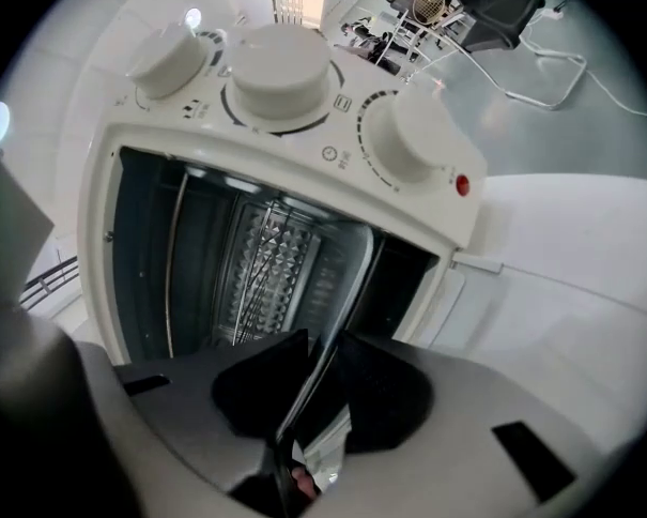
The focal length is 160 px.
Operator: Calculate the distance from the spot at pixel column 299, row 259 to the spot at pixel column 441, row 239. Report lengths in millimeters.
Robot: 275
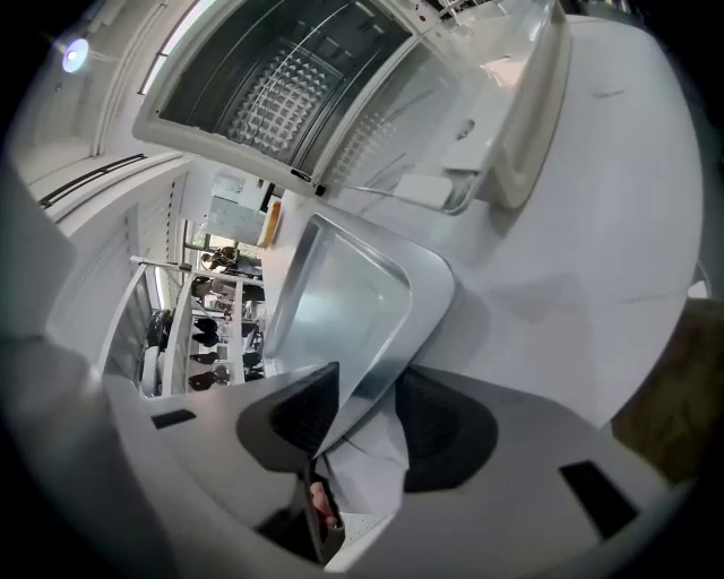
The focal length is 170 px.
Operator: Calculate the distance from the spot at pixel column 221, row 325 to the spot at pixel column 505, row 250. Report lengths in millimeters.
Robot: 2148
